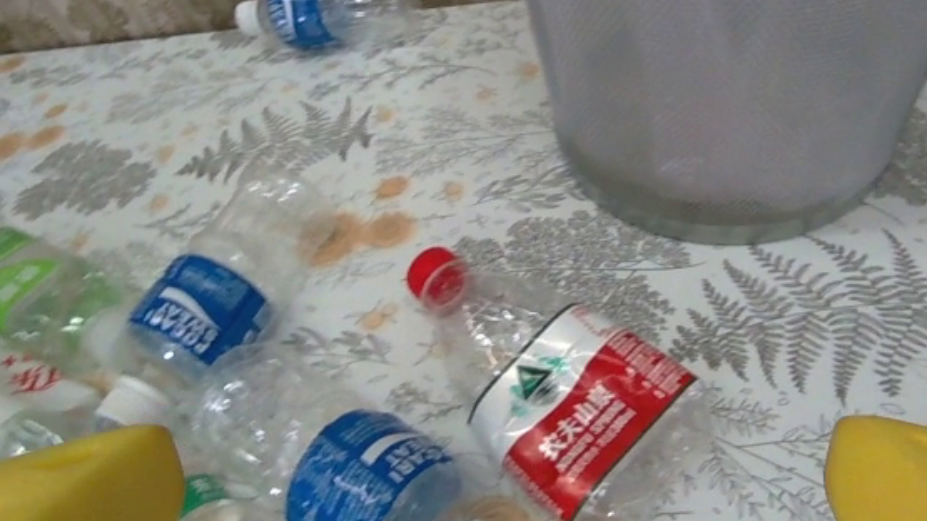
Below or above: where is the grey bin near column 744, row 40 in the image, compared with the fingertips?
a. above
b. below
a
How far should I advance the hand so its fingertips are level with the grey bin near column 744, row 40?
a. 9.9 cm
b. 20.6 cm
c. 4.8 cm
b
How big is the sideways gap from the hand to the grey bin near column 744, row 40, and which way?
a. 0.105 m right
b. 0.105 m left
a
